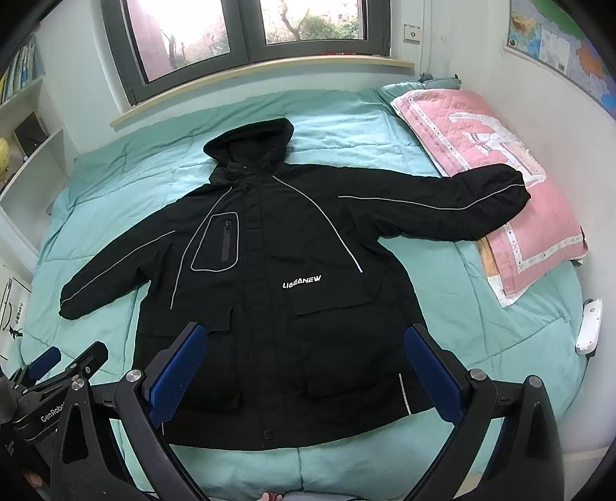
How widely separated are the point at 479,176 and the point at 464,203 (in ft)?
0.252

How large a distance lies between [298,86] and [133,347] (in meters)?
0.985

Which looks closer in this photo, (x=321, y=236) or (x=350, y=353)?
(x=350, y=353)

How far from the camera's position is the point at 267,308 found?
15.55 inches

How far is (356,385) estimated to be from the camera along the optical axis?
308 millimetres

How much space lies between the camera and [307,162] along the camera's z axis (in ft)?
2.071

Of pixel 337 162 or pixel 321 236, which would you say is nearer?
pixel 321 236

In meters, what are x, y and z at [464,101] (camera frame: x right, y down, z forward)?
(0.493, -0.487, 0.502)

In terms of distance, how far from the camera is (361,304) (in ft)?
1.246

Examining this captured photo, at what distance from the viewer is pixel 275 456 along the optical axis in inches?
10.01

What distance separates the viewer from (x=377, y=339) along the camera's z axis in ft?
1.123

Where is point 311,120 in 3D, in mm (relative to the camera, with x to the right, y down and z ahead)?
(14, -473, 728)

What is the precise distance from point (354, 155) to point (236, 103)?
0.534 m

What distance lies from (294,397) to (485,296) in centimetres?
39.4

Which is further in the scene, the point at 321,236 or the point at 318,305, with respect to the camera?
the point at 321,236

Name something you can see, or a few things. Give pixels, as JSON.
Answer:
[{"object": "pink pillow", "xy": [501, 158]}]

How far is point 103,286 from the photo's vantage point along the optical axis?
429 mm

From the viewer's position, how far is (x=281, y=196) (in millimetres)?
546
